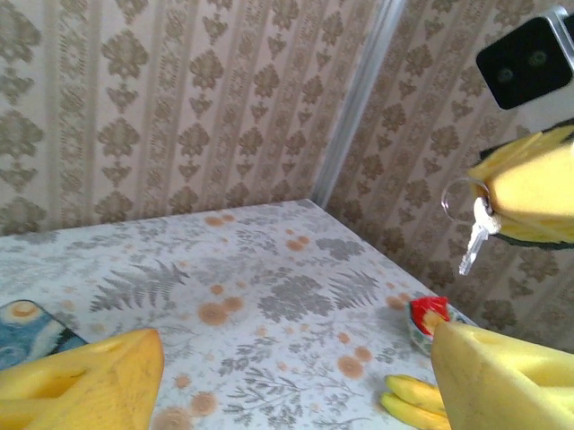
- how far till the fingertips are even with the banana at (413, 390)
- That'd be 23.4 centimeters.
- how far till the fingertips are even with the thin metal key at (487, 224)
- That'd be 7.0 centimeters.
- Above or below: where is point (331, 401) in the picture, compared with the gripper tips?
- Point (331, 401) appears below the gripper tips in the picture.
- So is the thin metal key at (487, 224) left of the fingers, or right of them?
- It's right for the thin metal key at (487, 224).
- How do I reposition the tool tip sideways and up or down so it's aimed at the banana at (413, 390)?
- Roughly 15.6 centimeters right and 32.5 centimeters down.
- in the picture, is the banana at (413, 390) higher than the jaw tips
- No.
